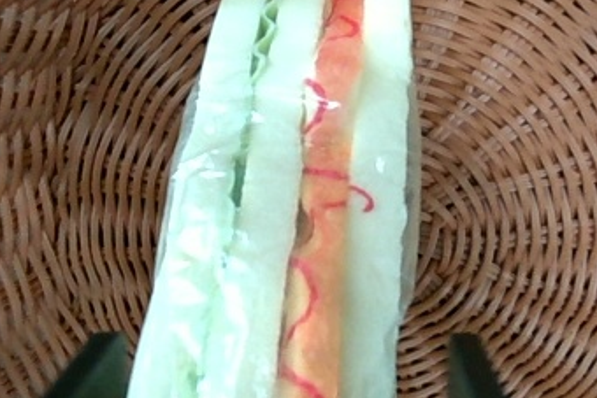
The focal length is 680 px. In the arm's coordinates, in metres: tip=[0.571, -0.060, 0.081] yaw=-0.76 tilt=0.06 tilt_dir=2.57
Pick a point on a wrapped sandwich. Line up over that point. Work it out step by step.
Wrapped sandwich: at (295, 288)
Going straight down, the gripper lands at: (291, 354)
Error right in the picture ≈ 0.005 m
Error up in the picture ≈ 0.028 m
Picture right, in the arm's axes = (cos(yaw), sin(yaw)) = (cos(-0.76), sin(-0.76)) = (0.725, -0.689)
Picture up, in the arm's axes = (-sin(yaw), cos(yaw)) = (0.689, 0.725)
Move = error right · picture right + error up · picture up = 0.005 · (0.725, -0.689) + 0.028 · (0.689, 0.725) = (0.023, 0.017) m
Goal = tip + move = (0.571, -0.060) + (0.023, 0.017) = (0.594, -0.043) m
Distance to move = √(0.023² + 0.017²) = 0.029 m
Already lined up (within 0.02 m)? 0.029 ≥ 0.02, so no
